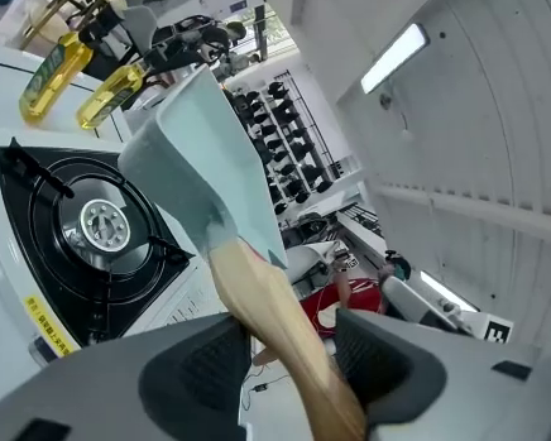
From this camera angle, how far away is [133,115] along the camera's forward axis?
167.6 cm

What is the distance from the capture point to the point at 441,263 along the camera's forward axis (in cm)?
251.9

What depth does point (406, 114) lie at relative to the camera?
192.6cm

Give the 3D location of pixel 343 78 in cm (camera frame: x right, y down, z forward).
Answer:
(109.0, -237.6, 264.1)

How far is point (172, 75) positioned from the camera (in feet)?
9.079

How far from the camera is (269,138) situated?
2.942m

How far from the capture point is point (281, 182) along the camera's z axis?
10.165ft

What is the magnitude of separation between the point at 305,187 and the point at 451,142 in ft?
7.021

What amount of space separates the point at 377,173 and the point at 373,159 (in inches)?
12.16

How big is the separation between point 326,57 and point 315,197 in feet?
8.309

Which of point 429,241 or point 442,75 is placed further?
point 429,241

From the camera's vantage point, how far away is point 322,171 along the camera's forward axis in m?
3.063

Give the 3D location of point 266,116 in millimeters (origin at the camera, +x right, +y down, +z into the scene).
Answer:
(-166, -1644, 2819)

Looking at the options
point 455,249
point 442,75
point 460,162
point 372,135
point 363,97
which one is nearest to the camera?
point 442,75

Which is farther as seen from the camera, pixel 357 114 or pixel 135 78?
pixel 357 114

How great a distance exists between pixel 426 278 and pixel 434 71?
2854 millimetres

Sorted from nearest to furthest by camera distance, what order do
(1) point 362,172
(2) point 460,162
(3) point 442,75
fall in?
(3) point 442,75, (2) point 460,162, (1) point 362,172

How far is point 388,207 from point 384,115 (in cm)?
200.9

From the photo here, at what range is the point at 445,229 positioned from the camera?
215.6 cm

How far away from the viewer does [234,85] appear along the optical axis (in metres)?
6.983

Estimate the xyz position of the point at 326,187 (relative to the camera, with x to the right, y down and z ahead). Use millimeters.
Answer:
(847, -550, 3075)

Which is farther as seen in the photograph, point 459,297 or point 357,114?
point 357,114

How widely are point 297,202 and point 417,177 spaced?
75.60 inches
